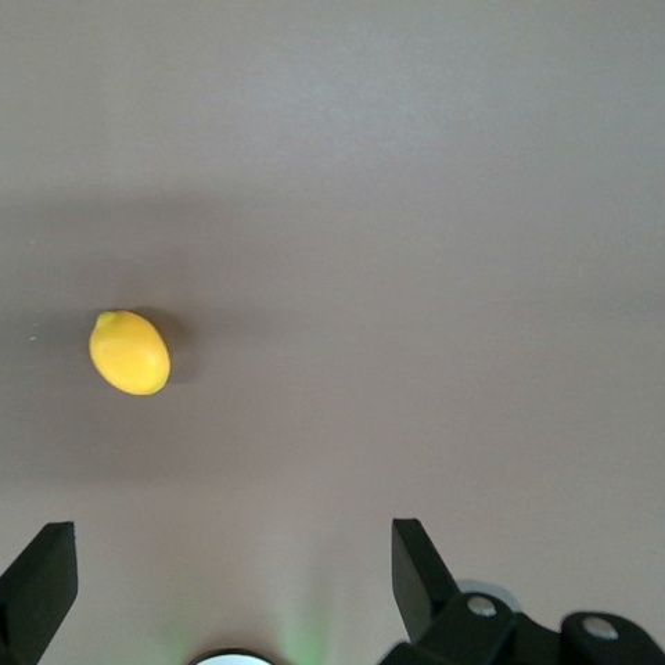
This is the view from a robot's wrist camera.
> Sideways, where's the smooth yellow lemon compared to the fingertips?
Left: 11.4 centimeters
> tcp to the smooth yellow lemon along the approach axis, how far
33.1 centimeters
